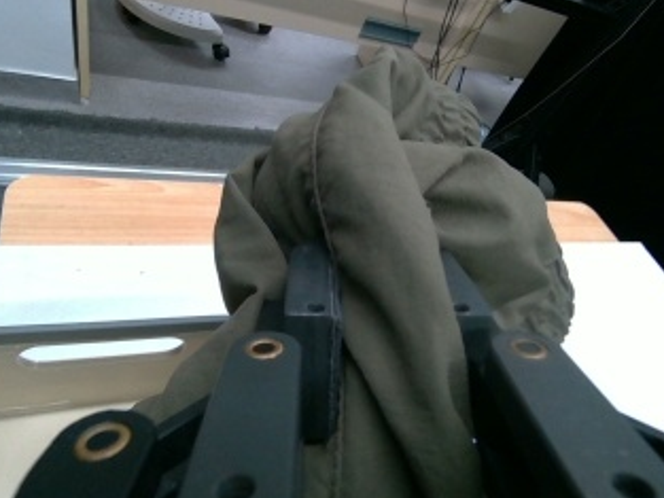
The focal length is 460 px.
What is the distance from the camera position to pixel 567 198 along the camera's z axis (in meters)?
1.576

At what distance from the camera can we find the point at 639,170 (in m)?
1.335

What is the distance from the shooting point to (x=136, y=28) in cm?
164.4

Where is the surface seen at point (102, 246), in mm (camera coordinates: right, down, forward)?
(-183, -2, 361)

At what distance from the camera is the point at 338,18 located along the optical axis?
4.615ft

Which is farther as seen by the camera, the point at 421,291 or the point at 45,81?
the point at 45,81

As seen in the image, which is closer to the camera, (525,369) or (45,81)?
(525,369)

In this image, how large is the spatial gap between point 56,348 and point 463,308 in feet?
0.817

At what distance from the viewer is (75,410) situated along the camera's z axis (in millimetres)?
280

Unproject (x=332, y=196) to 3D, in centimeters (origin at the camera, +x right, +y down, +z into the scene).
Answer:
(0.0, -1.1, 9.2)

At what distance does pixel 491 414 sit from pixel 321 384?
0.088 ft

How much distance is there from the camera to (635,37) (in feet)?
4.239

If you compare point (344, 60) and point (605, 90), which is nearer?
point (605, 90)

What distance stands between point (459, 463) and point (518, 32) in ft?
6.092

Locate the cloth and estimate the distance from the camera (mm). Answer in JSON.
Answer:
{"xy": [399, 238], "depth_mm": 84}

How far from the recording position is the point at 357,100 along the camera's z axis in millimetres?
102

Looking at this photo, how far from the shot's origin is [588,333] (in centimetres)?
52.1

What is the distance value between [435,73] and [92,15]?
1231 millimetres
